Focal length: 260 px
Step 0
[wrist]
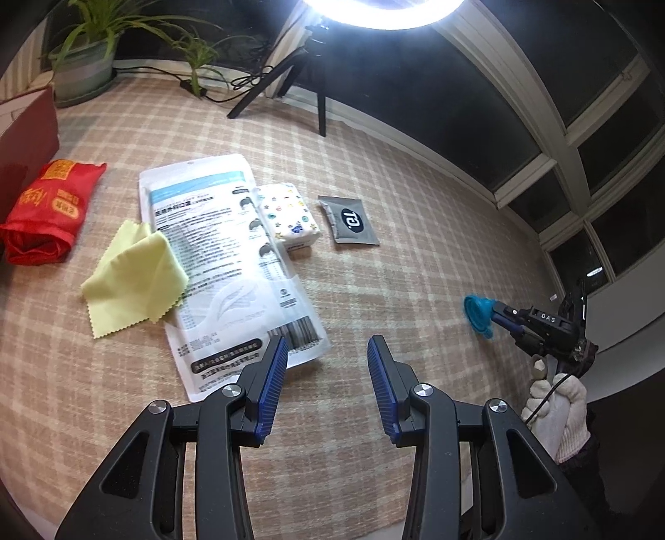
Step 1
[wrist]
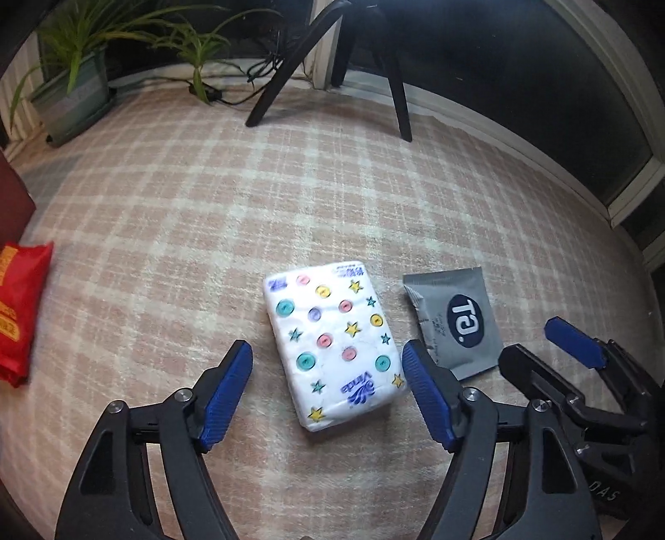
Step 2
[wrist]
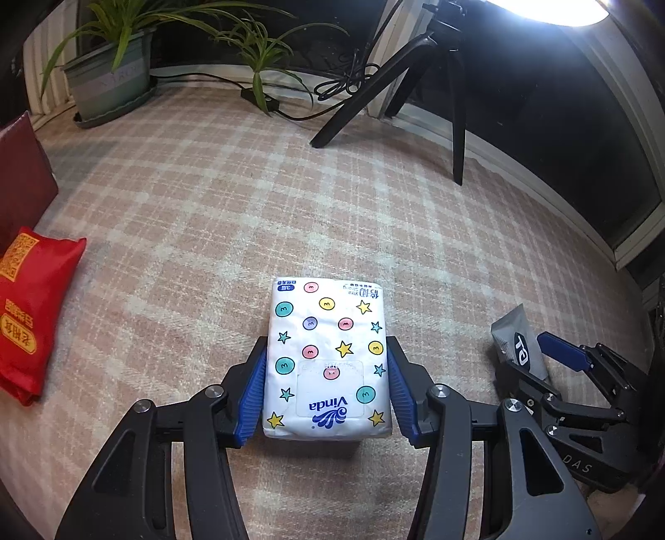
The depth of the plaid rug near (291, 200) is 18.2 centimetres.
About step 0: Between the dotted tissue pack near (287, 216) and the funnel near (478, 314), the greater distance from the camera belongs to the funnel.
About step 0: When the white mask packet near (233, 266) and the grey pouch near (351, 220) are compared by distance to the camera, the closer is the white mask packet.
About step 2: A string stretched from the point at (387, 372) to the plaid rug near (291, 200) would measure 13.7 centimetres.
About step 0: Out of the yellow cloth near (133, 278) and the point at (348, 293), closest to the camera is the yellow cloth near (133, 278).
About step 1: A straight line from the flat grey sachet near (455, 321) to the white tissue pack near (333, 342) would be 8.8 centimetres long.
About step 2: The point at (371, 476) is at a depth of 10.0 centimetres.
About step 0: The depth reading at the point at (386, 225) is 36.9 centimetres.
